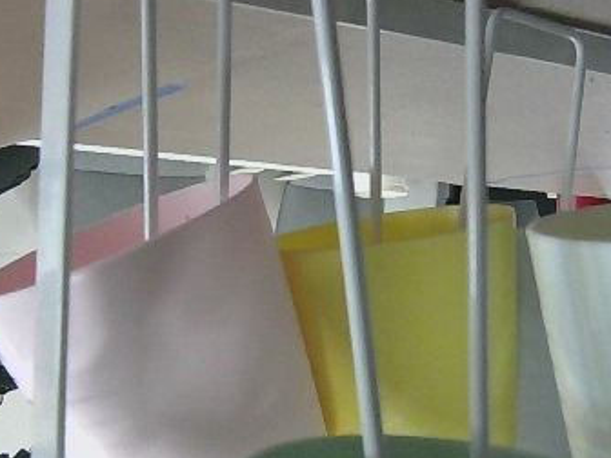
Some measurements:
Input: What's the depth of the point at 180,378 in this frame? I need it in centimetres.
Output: Depth: 18.8 cm.
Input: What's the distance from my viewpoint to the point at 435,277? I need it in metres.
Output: Roughly 0.218 m from the viewpoint.
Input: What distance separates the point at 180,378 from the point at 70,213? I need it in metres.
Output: I get 0.058 m.
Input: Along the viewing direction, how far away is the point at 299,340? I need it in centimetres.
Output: The point at 299,340 sits about 21.7 cm away.
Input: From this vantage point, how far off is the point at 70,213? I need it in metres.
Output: The depth is 0.144 m.
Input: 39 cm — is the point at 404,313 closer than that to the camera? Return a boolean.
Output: True
